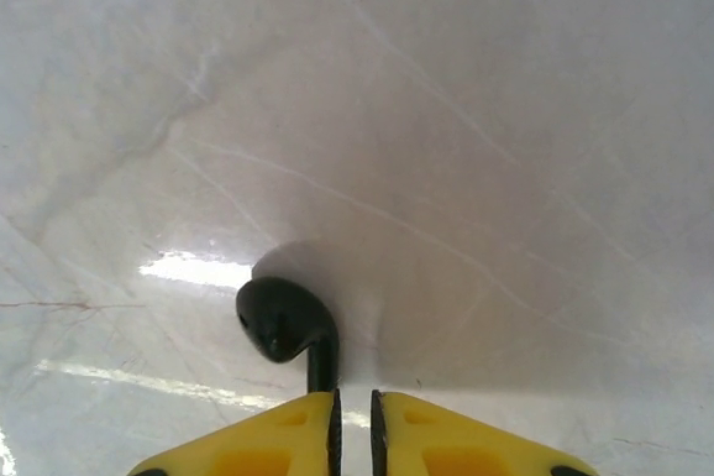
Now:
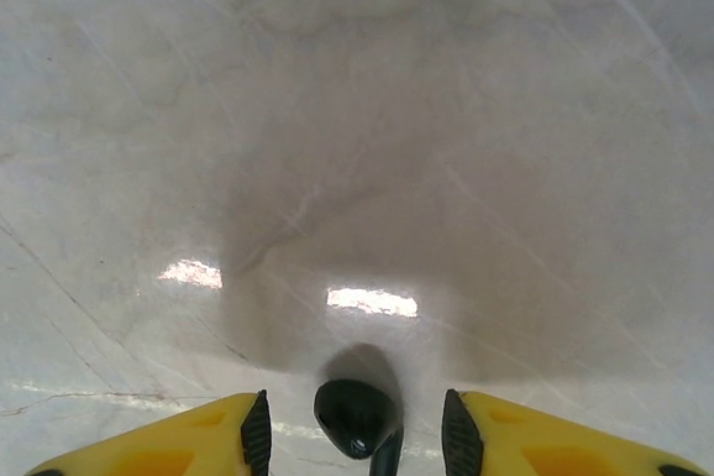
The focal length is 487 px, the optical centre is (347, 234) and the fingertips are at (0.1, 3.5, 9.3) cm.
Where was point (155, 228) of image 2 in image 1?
[52, 102]
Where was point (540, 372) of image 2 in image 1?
[488, 269]
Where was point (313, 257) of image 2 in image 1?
[221, 130]
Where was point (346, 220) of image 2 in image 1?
[251, 82]
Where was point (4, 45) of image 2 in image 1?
out of view
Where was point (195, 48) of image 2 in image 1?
out of view
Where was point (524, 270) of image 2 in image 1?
[457, 136]
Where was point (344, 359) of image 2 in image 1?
[268, 254]
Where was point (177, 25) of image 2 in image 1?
out of view
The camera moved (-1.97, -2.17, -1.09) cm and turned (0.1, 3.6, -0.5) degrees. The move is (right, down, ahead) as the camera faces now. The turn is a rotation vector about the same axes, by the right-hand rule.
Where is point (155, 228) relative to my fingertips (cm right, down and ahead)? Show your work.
In image 1: (52, 102)
Lens distortion: small
Without the rotation = (52, 102) rotated by (-0.1, -3.6, 0.5) degrees = (10, 95)
Shift in x = 10 - 155 = -145 px
Pixels from centre = 10 - 347 = -337 px
Depth = (focal length * move right - pixels from centre * move ahead) / shift = (487 * (-1.97) - (-337) * (-1.09)) / (-145) = (-959.39 - 367.33) / (-145) = -1326.72 / (-145) = 9.1 cm
Right of the camera = (x - centre x) * depth / focal length = (155 - 347) * 9.1 / 487 = -3.6 cm
Down from the camera = (y - centre y) * depth / focal length = (228 - 234) * 9.1 / 487 = -0.1 cm
Offset = (right, down, depth) - fingertips = (-3.6, -0.1, 9.1) - (0.1, 3.5, 9.3) = (-3.7, -3.6, -0.2) cm
Would closing now pinch that exact spot? no
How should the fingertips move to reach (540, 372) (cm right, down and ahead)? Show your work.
In image 1: (488, 269)
Lens distortion: small
Without the rotation = (488, 269) rotated by (-0.1, -3.6, 0.5) degrees = (455, 270)
Shift in y = 270 - 372 = -102 px
Pixels from centre = 270 - 234 = 36 px
Depth = (focal length * move down - pixels from centre * move ahead) / shift = (487 * (-2.17) - 36 * (-1.09)) / (-102) = (-1056.79 - (-39.24)) / (-102) = -1017.55 / (-102) = 10.0 cm
Right of the camera = (x - centre x) * depth / focal length = (540 - 347) * 10.0 / 487 = 4.0 cm
Down from the camera = (y - centre y) * depth / focal length = (372 - 234) * 10.0 / 487 = 2.8 cm
Offset = (right, down, depth) - fingertips = (4.0, 2.8, 10.0) - (0.1, 3.5, 9.3) = (3.9, -0.7, 0.7) cm
Would closing now pinch that exact spot? maybe
